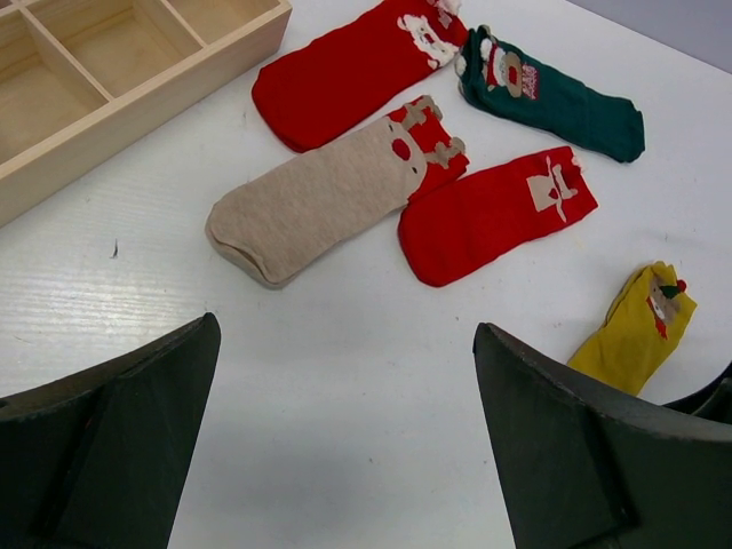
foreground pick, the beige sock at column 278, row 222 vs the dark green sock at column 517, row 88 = beige sock
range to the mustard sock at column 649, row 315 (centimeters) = 48.5
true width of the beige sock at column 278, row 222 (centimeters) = 7.7
